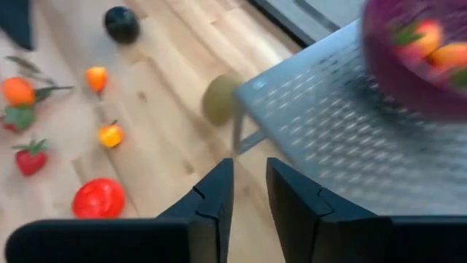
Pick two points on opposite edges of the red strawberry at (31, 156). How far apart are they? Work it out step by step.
Physical size ≈ 4.0 cm
Endpoints: (29, 143), (34, 173)
Size in the image = √((34 - 29)² + (173 - 143)²) = 30 px
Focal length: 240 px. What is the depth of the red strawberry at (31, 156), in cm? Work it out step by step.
Depth = focal length × physical size / size in the image = 240 × 4.0 / 30 = 32.0 cm
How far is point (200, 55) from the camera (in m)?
0.414
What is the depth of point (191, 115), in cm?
35.7
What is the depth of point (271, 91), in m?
0.212
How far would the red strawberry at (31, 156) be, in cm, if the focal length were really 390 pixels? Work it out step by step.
Depth = focal length × physical size / size in the image = 390 × 4.0 / 30 = 52.0 cm
